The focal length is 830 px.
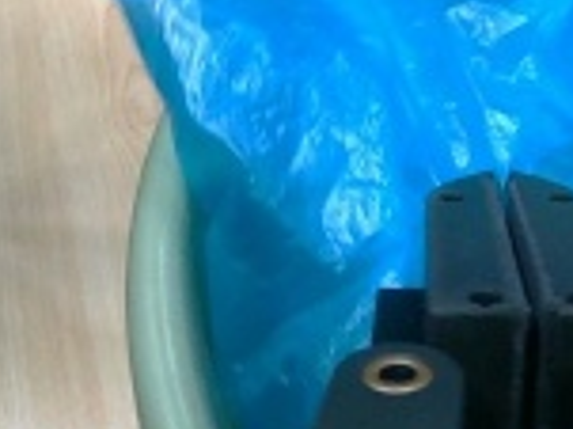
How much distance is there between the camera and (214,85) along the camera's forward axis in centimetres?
14.2

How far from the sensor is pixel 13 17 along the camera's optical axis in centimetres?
48.5

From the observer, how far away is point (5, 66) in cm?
45.9

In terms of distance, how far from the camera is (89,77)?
44.9cm

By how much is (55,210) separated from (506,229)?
32.6 centimetres

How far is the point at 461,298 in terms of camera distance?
0.253 ft

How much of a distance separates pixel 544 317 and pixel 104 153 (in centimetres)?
35.6

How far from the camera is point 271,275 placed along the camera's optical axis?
132 millimetres

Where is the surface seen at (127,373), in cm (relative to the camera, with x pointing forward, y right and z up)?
(33.6, -6.0, -6.2)

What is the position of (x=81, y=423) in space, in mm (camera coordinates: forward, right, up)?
(325, -75, -78)

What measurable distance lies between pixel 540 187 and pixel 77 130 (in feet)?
1.143

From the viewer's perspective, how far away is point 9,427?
327mm

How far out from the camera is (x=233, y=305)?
5.31 inches

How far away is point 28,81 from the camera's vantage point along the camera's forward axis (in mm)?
449

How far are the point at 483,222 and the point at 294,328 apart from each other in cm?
4.3

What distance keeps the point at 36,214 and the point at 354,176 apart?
290 millimetres

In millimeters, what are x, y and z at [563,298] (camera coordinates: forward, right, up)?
(75, 26, -8)
